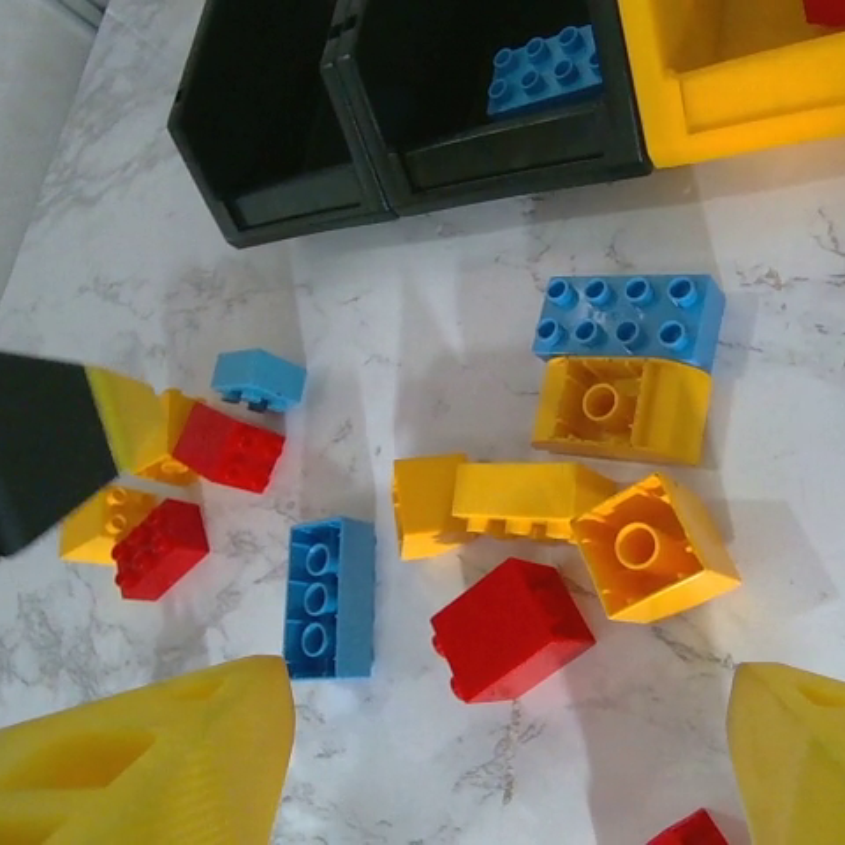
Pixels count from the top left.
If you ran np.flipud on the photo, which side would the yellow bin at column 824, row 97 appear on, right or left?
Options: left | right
right
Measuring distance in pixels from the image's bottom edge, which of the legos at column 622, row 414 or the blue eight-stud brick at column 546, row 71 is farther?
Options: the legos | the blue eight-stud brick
the blue eight-stud brick
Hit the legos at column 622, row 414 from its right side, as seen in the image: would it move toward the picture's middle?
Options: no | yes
yes
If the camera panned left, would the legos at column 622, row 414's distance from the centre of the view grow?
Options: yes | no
yes
